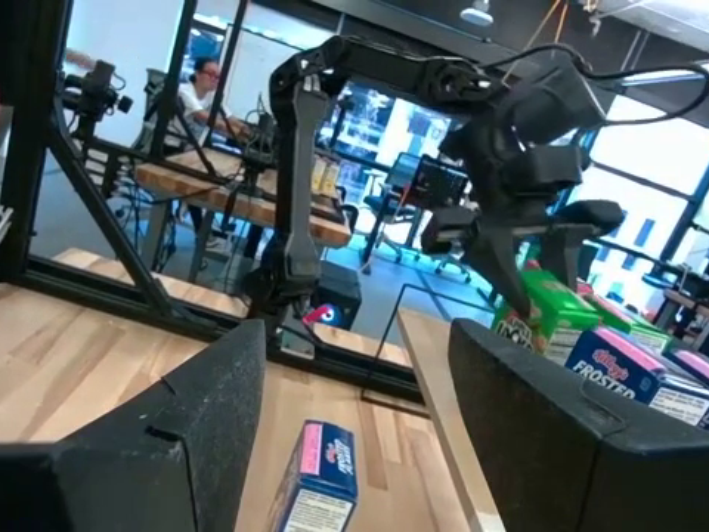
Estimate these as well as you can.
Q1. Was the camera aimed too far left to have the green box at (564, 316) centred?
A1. Yes

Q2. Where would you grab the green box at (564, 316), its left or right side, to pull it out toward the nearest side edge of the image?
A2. Right

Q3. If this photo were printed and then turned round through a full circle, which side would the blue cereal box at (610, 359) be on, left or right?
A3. Right

